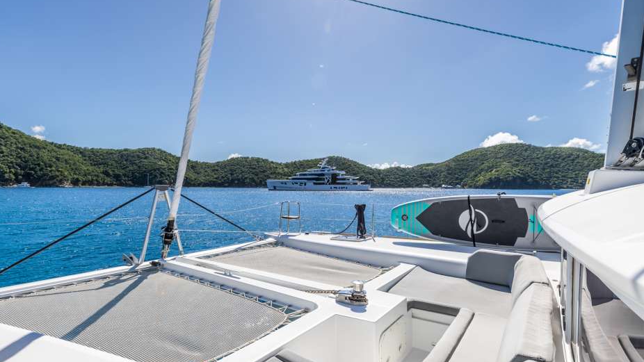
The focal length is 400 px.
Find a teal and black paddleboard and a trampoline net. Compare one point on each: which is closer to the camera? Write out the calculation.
Teal and black paddleboard: pixel (477, 221), depth ≈ 475.3 cm
Trampoline net: pixel (145, 317), depth ≈ 235.6 cm
Depths: 235.6 < 475.3
Closer: trampoline net
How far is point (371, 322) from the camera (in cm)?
228.3
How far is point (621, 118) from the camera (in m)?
2.099
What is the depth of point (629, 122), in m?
2.081
